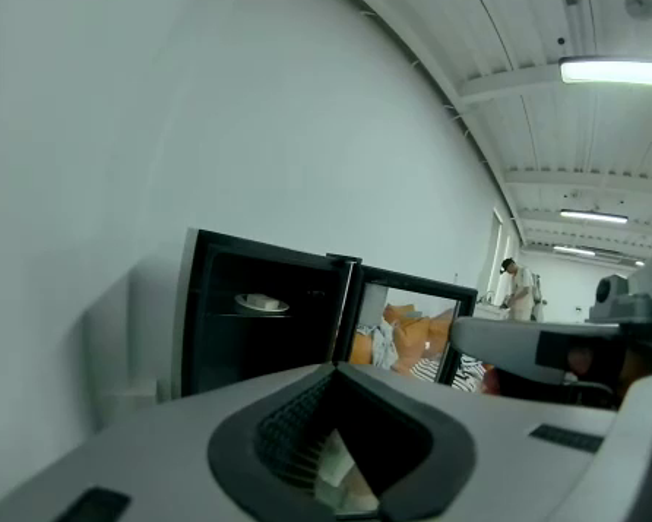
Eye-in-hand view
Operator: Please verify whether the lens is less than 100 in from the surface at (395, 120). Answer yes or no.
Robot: yes
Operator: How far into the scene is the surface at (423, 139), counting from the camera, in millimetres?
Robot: about 1523 mm
